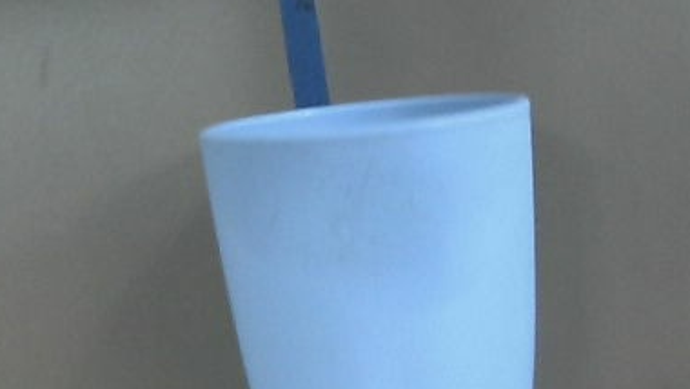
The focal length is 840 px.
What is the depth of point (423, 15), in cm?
24.1
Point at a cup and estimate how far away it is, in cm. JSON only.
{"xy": [376, 220], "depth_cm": 16.5}
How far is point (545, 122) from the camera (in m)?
0.24
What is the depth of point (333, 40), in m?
0.24
